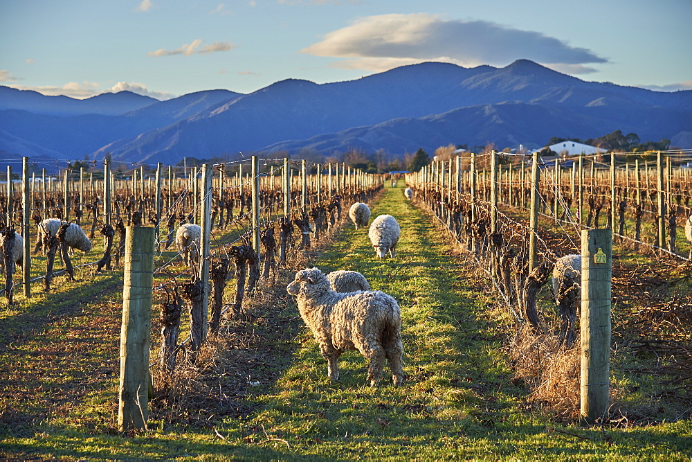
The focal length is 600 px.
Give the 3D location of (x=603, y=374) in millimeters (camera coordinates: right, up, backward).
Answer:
(2520, -1401, -5863)

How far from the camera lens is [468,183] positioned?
32312 mm

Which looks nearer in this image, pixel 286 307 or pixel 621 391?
pixel 621 391

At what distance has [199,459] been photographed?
16.6 feet

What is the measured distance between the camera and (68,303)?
40.4ft

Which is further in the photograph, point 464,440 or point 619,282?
point 619,282

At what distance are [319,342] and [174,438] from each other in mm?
2569

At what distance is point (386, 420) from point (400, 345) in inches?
48.8

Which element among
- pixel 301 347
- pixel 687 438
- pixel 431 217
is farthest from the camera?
pixel 431 217

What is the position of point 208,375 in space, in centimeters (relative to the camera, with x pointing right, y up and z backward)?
(-167, -175, -727)

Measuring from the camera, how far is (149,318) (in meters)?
5.82

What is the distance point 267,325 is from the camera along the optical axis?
10.0m

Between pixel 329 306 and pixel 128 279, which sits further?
pixel 329 306

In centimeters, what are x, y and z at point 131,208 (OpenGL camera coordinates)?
(-941, 100, -2634)

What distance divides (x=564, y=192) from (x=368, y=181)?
28606mm

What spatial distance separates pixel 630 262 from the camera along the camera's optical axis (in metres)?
15.2

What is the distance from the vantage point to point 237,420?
611cm

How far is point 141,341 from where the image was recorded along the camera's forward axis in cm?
576

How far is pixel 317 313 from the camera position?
25.2ft

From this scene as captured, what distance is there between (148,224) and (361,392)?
2386 cm

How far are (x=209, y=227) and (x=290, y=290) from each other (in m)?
1.82

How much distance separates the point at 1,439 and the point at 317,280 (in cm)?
389

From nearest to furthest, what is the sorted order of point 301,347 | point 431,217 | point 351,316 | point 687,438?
point 687,438, point 351,316, point 301,347, point 431,217
